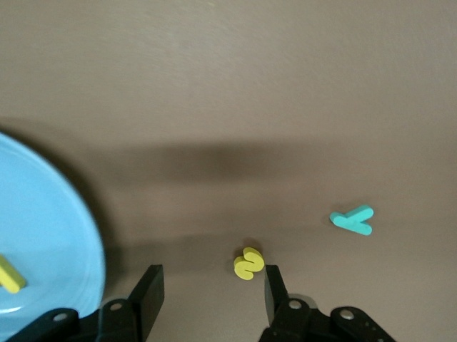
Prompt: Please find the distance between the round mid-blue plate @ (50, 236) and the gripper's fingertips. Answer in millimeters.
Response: The round mid-blue plate @ (50, 236) is 131 millimeters away.

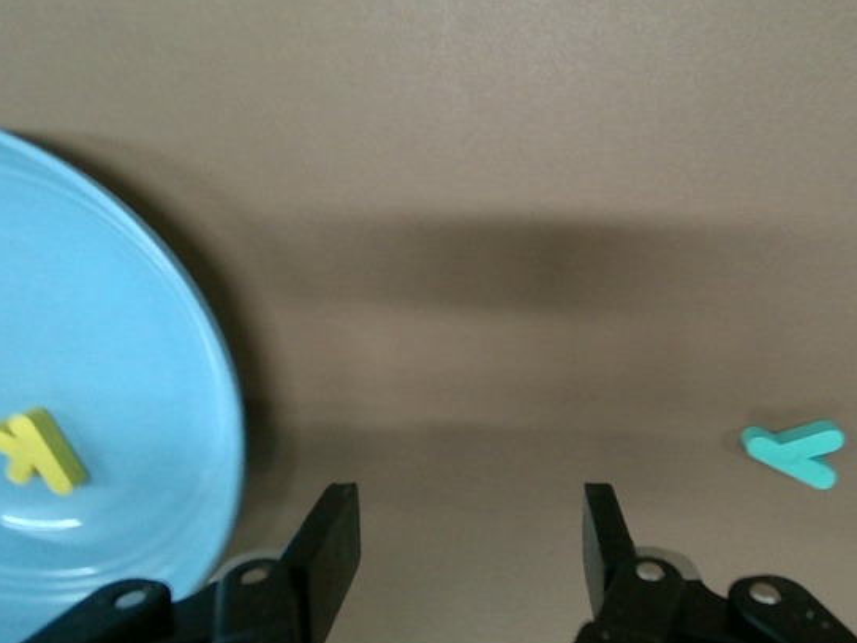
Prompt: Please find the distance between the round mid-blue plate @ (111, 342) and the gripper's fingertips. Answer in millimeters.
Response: The round mid-blue plate @ (111, 342) is 144 millimeters away.

